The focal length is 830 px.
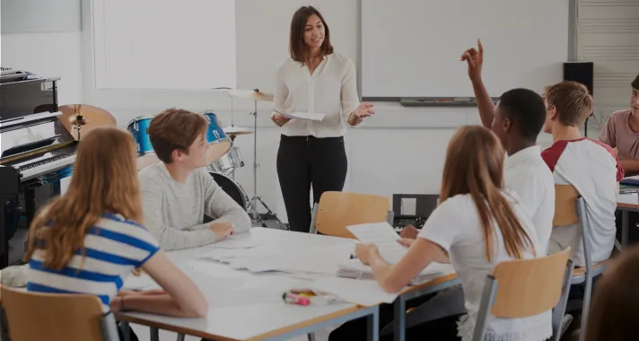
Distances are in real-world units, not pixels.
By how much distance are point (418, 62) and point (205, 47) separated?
5.63 ft

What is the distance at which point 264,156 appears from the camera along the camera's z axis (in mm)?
6465

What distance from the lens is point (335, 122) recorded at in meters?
4.30

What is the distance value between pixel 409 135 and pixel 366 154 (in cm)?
36

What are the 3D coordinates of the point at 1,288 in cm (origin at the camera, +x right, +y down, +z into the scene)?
(-80, 30, 208)

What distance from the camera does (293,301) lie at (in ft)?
7.34

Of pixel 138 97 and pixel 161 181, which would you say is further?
pixel 138 97

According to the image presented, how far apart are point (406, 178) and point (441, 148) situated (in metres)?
0.35

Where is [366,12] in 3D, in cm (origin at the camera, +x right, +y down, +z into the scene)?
(35, -118, 618)

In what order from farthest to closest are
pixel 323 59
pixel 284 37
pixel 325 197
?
pixel 284 37 > pixel 323 59 > pixel 325 197

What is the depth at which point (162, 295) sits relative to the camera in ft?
7.22

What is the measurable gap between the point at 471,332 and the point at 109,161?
1127 mm

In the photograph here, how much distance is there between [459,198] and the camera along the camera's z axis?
234 cm

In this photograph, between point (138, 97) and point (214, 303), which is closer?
point (214, 303)

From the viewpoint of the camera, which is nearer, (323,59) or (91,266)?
(91,266)

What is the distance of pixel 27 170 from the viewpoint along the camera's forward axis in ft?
14.0

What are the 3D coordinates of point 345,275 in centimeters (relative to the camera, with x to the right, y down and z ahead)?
(8, 32, 252)

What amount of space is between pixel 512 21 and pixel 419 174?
52.6 inches

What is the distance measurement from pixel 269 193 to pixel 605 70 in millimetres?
2710

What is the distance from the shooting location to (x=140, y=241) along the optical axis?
2078 mm

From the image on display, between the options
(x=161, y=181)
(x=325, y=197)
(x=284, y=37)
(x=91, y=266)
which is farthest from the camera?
(x=284, y=37)

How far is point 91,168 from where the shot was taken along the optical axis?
6.90 feet

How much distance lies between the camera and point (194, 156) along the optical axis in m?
2.97
